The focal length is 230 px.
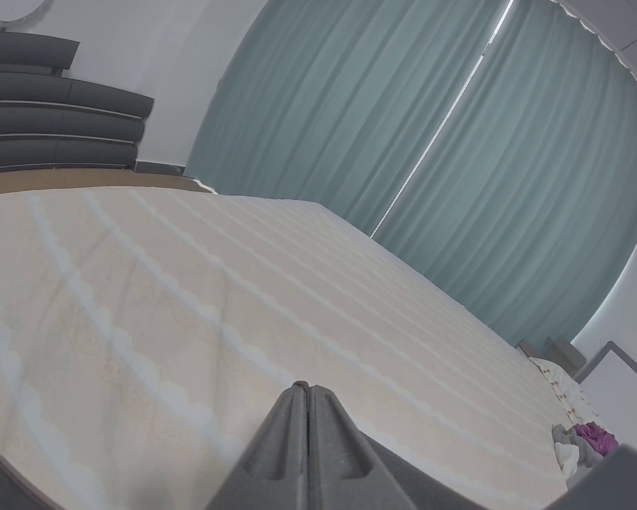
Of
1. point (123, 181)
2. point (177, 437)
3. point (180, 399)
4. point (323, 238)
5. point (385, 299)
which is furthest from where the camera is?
point (123, 181)

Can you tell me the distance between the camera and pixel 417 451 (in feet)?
0.522

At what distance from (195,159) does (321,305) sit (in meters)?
2.004

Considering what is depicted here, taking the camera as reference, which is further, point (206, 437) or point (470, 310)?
point (470, 310)

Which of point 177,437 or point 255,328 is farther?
point 255,328

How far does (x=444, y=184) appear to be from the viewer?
121.0 centimetres

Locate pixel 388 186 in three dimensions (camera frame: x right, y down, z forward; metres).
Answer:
(0.419, -0.412, 1.320)

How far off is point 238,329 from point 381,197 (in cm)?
130.6

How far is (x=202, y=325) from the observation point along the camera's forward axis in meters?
0.173

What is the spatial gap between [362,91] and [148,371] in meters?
1.627

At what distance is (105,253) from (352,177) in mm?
1365

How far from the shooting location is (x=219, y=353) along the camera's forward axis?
159mm

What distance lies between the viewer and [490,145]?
3.518ft

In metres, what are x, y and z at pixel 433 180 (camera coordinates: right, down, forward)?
(0.666, -0.440, 1.226)

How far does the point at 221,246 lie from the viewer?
0.995 ft

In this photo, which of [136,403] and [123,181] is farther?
[123,181]

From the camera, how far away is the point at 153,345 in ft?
0.431

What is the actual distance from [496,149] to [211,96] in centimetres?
206.1

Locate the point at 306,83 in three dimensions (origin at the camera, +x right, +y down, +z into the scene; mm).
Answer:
(-68, -1160, 1341)

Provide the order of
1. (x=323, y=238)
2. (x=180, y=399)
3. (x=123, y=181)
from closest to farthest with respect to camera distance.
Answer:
(x=180, y=399)
(x=323, y=238)
(x=123, y=181)

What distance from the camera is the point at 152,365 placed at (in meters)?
0.118

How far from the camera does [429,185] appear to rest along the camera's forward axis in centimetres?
123.9

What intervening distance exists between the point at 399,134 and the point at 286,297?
1335 mm
